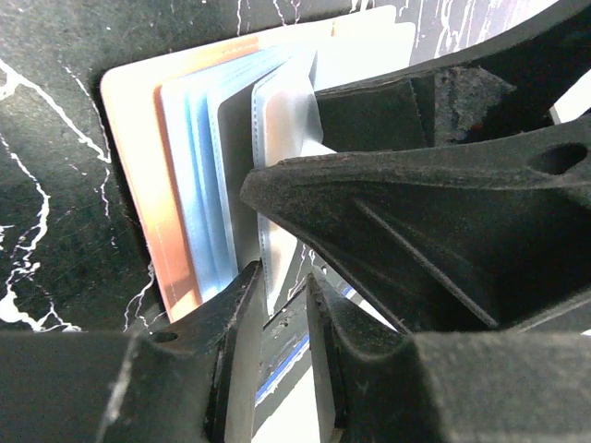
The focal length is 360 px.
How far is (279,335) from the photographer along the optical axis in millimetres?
259

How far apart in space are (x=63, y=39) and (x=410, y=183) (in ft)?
0.284

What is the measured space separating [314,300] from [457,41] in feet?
0.998

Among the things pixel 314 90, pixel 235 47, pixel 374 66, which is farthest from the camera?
pixel 374 66

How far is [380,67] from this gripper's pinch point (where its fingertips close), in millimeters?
119

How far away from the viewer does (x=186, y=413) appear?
0.056 meters

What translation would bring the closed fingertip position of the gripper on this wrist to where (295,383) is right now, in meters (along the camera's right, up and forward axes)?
(0.007, -0.124, 0.175)

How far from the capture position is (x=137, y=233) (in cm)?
11.9

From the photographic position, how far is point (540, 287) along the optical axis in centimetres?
8.5

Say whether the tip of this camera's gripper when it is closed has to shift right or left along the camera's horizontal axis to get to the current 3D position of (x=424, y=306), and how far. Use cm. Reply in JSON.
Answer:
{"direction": "right", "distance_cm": 4.3}

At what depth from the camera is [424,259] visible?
0.317 feet

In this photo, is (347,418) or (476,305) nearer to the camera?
(347,418)

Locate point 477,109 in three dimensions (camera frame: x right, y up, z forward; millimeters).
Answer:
(66, 40, 125)

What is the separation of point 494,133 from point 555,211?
0.058 meters

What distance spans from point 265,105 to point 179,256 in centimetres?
6.0

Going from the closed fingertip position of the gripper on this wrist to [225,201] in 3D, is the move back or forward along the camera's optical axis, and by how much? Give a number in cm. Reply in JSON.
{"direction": "back", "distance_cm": 2.1}

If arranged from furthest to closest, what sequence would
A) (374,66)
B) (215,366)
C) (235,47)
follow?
(374,66) > (235,47) > (215,366)

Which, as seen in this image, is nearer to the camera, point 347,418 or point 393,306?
point 347,418

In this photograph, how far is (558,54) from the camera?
0.108 metres

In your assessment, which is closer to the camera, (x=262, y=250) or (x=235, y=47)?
(x=235, y=47)

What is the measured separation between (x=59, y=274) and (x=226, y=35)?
8.9 centimetres

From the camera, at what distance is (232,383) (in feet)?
0.251

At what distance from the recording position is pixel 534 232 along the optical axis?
86 mm

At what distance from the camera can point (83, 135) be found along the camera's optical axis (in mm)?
93

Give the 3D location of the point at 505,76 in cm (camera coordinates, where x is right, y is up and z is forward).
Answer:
(7.0, 4.8, 11.6)

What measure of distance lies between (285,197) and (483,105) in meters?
0.077

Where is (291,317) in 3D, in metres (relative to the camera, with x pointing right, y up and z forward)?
(0.002, -0.067, 0.263)
